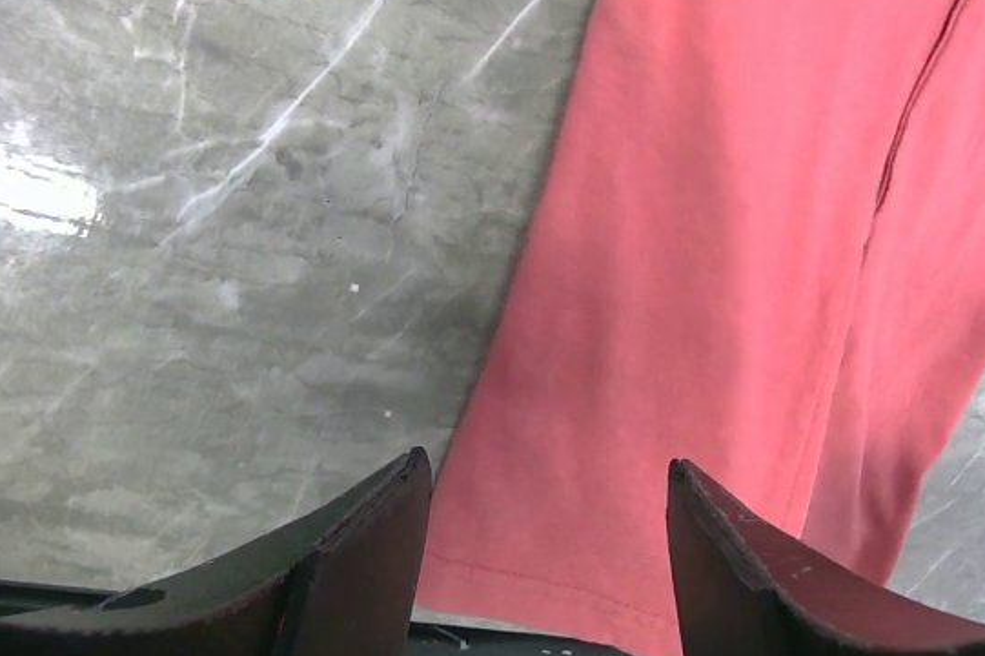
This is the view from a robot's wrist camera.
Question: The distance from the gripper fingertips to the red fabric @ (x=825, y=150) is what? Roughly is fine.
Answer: I estimate 18 cm.

